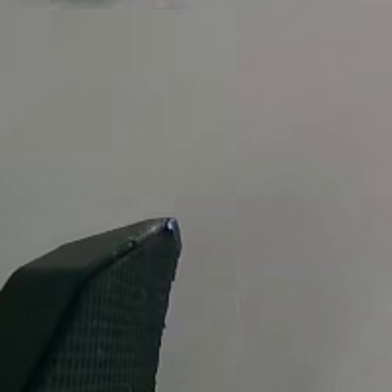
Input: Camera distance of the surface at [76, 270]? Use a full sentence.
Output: The distance from the camera to the surface at [76, 270] is 78 mm.
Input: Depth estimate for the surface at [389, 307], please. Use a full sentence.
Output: From the viewpoint of this photo, the surface at [389, 307] is 142 mm away.
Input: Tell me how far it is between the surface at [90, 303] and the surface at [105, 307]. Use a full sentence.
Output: The distance of the surface at [90, 303] from the surface at [105, 307] is about 4 mm.
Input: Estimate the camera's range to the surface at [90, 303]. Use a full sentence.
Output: The distance between the camera and the surface at [90, 303] comes out to 76 mm.
